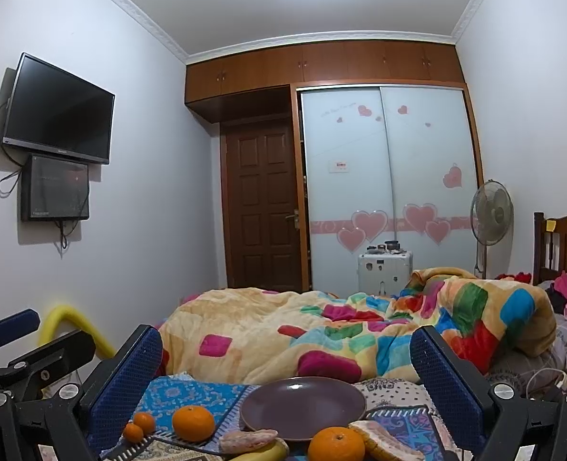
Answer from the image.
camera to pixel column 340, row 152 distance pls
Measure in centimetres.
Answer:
226.7 cm
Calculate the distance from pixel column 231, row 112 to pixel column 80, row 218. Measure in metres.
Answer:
2.032 m
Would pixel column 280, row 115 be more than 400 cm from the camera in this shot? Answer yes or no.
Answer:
no
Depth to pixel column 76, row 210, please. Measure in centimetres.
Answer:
117.9 cm
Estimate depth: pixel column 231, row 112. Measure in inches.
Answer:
111.2 in
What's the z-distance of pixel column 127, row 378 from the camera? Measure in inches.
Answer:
3.1 in
